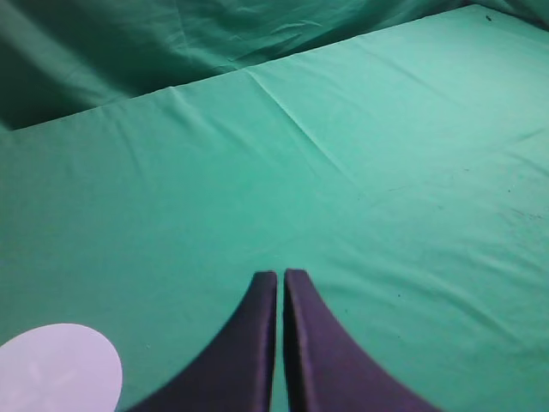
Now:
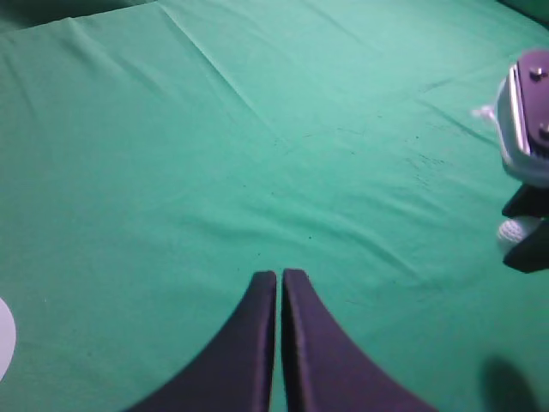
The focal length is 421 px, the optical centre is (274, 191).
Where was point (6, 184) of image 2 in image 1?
[117, 236]
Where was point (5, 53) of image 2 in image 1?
[117, 119]
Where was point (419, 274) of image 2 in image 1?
[520, 339]
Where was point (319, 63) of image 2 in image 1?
[400, 117]
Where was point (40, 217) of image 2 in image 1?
[146, 267]
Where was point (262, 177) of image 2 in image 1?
[346, 231]
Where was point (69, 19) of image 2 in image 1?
[170, 87]
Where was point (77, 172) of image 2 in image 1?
[177, 226]
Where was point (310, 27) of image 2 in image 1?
[390, 83]
